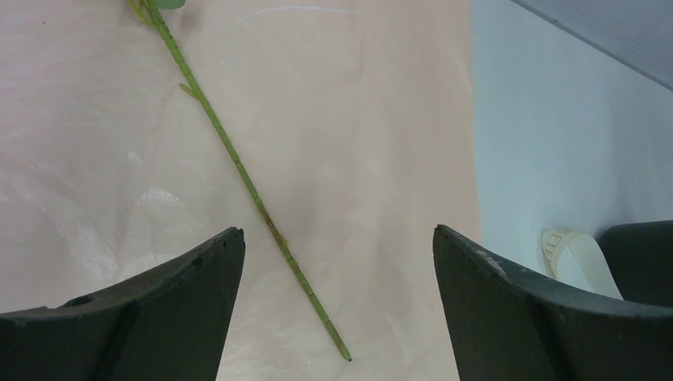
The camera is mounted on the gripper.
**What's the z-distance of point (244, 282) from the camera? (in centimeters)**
About 21.9 centimeters

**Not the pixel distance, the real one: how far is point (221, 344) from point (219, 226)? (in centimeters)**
About 11.1 centimeters

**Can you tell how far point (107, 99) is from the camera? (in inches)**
About 8.3 inches

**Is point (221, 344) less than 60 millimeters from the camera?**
No

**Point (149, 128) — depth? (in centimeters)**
About 21.7 centimeters

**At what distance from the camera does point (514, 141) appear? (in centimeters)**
About 34.5 centimeters

